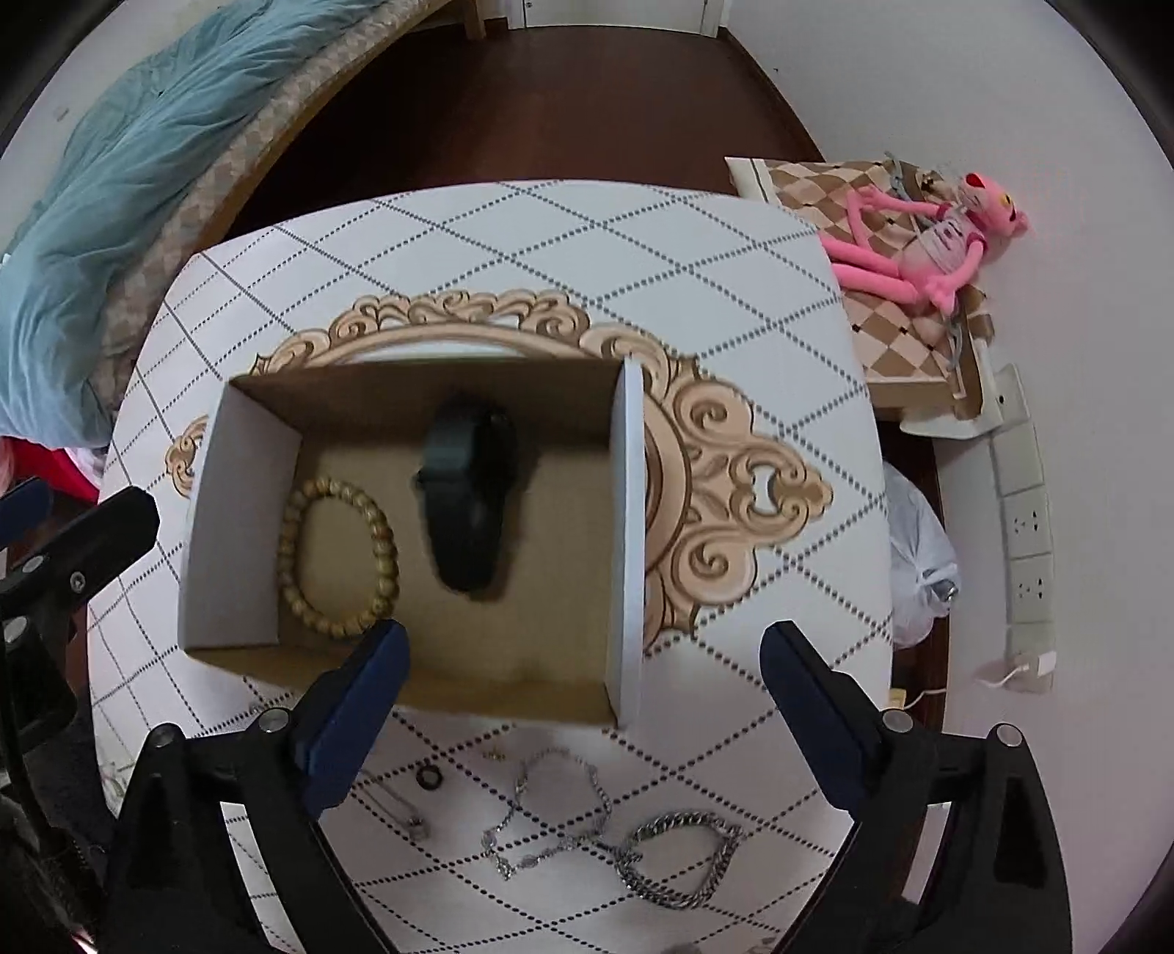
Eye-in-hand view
**Question:** Would a depth camera at this viewpoint give the pink plush toy a lesser depth reading than the black smartwatch?
**Answer:** No.

**Question:** If the box drawn around the pink plush toy is expanded until it covers the black smartwatch too, which vertical edge of the box stays where it was, the right or left one?
**Answer:** Right.

**Question:** Taking error as where the robot ended minus where it should be, in image x increasing rightward: if it should be at the pink plush toy but ended at the black smartwatch, is the error negative or positive?
**Answer:** Negative.

